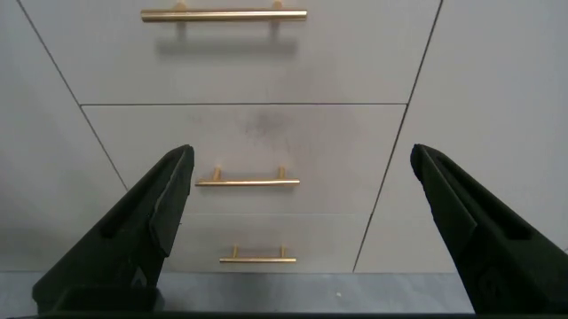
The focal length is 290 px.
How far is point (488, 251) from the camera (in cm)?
7.9
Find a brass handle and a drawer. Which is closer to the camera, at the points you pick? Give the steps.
Brass handle: pixel (282, 260), depth ≈ 60.4 cm
Drawer: pixel (340, 58), depth ≈ 30.7 cm
Depths: 30.7 < 60.4
Closer: drawer
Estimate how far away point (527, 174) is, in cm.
45.1
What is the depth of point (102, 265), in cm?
6.9
